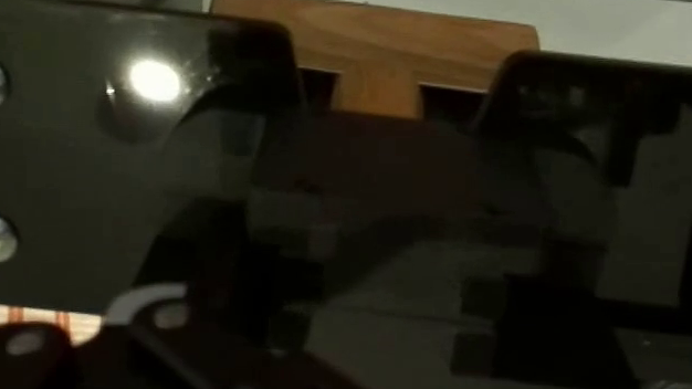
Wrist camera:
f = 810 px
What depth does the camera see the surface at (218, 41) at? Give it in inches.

7

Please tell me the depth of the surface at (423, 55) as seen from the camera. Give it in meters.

0.27

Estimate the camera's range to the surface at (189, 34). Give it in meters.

0.17

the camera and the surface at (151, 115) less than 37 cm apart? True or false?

true

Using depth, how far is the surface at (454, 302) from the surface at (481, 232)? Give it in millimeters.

14

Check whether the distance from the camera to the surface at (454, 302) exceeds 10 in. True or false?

false

